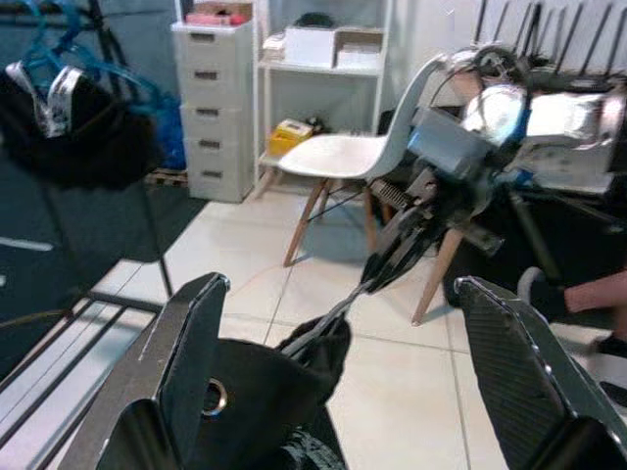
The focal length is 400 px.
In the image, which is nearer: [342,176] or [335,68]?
[342,176]

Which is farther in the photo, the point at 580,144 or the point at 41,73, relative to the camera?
the point at 41,73

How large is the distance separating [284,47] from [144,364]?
177.1 cm

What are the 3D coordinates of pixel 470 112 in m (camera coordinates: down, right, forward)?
(-0.106, 0.134, 0.343)

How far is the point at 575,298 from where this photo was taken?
1.069 metres

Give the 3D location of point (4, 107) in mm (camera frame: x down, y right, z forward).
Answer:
(-217, -532, 676)

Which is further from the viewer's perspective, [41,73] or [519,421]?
[41,73]

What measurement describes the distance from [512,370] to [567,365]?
1.2 cm

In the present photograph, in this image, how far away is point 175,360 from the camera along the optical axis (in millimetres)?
72

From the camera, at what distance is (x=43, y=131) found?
0.691 meters

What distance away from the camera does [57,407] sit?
0.972 meters

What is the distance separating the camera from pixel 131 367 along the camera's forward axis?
7.2 centimetres

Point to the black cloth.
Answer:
(256, 391)

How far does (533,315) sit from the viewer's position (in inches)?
3.39

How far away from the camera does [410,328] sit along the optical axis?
1.289m

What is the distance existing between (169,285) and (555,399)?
3.531ft

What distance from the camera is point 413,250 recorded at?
1.043 ft
